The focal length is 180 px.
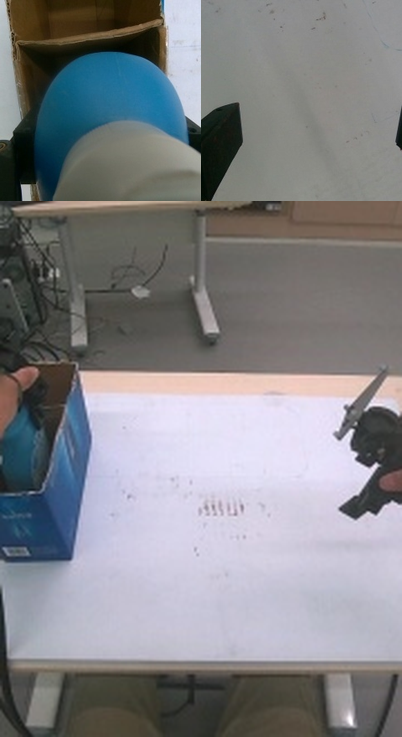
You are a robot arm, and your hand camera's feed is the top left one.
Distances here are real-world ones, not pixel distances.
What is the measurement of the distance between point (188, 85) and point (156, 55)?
7.82 inches

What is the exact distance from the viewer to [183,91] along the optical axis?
30.1cm

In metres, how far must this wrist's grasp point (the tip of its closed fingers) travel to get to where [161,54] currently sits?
0.057

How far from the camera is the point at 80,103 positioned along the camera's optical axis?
3.10 inches

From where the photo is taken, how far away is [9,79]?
279 millimetres

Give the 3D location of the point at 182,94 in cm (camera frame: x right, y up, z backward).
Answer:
(12.9, 1.0, -30.2)

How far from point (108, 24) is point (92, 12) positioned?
29 mm

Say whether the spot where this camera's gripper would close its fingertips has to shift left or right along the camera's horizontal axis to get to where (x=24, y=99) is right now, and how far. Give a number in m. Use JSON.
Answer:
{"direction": "left", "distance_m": 0.050}

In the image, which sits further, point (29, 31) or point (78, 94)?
point (29, 31)

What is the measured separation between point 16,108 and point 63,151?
24.4 cm

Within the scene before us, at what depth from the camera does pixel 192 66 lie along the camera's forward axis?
11.68 inches

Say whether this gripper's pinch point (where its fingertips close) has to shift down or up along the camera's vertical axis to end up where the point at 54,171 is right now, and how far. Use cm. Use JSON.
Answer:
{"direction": "down", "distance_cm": 2.2}

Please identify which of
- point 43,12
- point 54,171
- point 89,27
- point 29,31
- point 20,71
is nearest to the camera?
point 54,171

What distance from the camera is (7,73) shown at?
0.277m

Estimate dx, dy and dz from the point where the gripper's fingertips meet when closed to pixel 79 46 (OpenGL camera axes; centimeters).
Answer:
(-1.5, 5.1, -3.0)

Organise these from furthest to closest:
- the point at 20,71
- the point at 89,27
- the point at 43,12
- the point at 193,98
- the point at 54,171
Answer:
the point at 193,98 → the point at 89,27 → the point at 43,12 → the point at 20,71 → the point at 54,171

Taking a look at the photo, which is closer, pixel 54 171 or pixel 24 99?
pixel 54 171

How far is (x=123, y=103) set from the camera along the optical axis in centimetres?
7.9

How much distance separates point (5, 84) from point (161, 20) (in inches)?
9.88

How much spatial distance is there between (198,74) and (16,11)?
0.278 m

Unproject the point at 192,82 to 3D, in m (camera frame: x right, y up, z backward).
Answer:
(0.143, 0.028, -0.300)

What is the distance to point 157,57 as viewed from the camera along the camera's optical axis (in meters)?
0.127

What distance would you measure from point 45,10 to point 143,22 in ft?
0.514

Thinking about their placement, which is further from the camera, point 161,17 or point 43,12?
point 43,12

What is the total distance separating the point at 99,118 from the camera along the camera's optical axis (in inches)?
2.98

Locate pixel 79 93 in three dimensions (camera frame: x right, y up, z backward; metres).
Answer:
(-0.010, 0.003, -0.081)

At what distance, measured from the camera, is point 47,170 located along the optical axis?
0.253 feet
